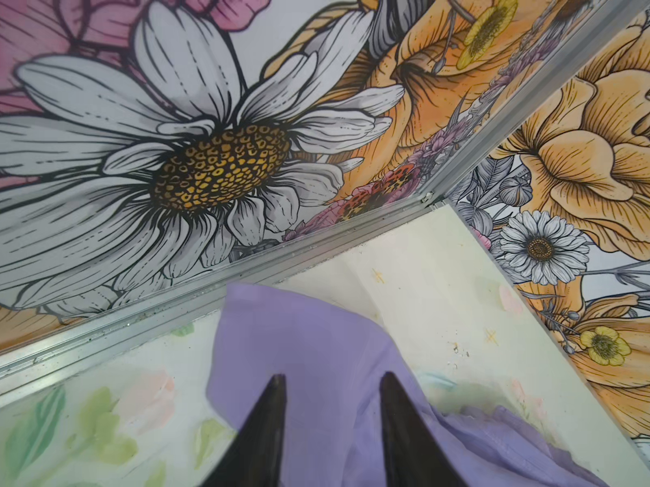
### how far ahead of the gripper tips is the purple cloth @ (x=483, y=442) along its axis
About 0.096 metres.

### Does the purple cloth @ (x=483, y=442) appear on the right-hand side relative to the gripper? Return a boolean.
True

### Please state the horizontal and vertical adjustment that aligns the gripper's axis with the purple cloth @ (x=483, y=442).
0.153 metres right / 0.212 metres down.

